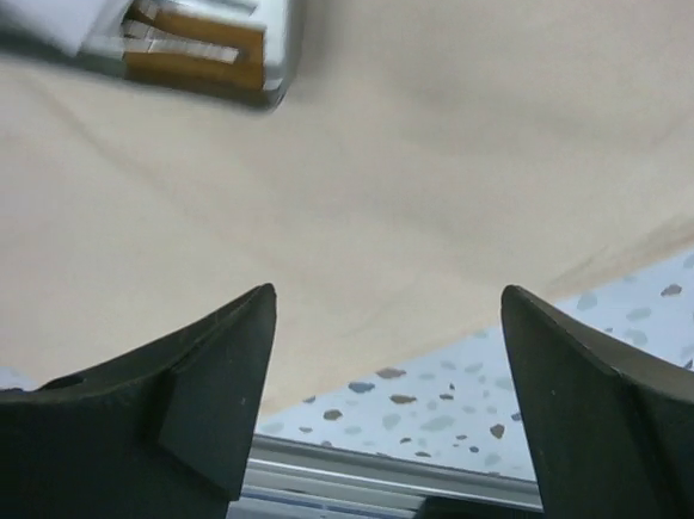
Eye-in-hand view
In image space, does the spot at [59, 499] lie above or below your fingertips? below
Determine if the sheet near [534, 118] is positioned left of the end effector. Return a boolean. false
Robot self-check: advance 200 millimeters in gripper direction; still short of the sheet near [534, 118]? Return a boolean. false
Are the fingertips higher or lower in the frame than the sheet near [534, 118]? lower
